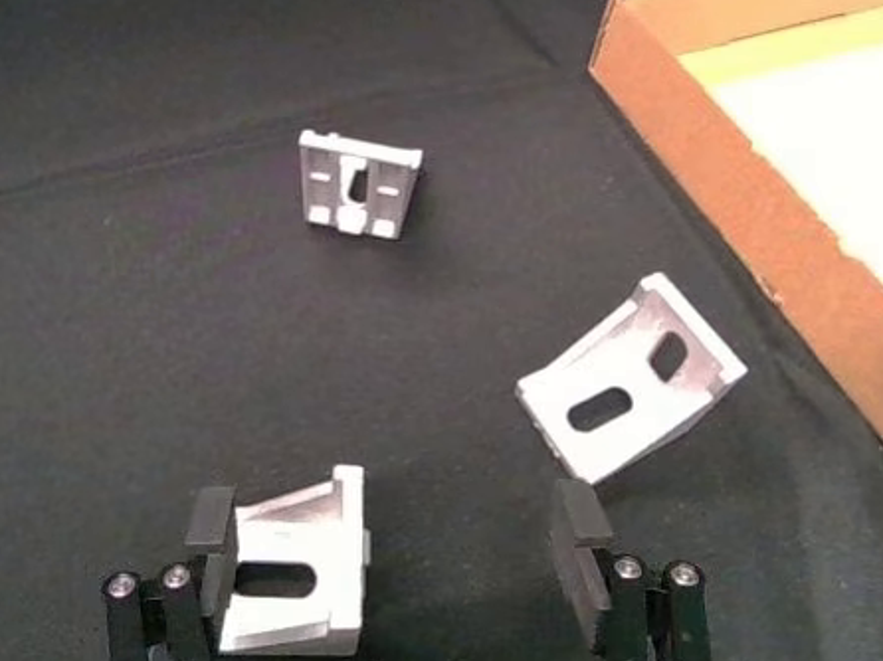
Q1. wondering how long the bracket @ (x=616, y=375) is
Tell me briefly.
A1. About 55mm, I think.

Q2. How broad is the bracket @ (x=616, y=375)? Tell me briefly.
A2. About 36mm, judging by the image.

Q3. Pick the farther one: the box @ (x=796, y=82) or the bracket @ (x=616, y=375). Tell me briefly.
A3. The box.

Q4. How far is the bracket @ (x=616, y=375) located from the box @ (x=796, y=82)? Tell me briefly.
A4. Around 179mm, point to point.

